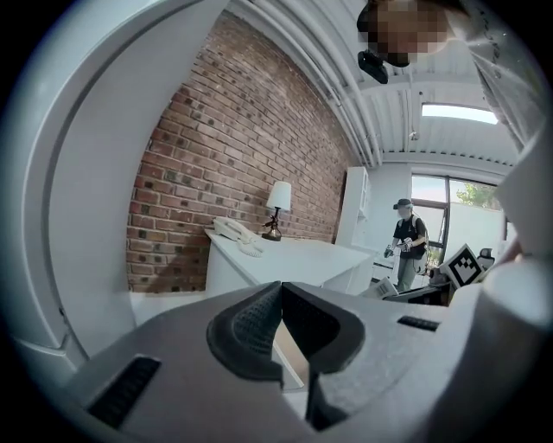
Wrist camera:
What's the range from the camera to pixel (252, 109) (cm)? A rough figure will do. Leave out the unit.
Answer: 71
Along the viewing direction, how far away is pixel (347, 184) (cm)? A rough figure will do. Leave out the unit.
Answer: 177
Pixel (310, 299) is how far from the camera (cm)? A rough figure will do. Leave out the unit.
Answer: 8
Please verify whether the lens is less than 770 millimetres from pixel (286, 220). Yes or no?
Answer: no
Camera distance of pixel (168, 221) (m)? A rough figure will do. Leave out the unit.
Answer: 0.52
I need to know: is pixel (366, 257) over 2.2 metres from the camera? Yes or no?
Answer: no
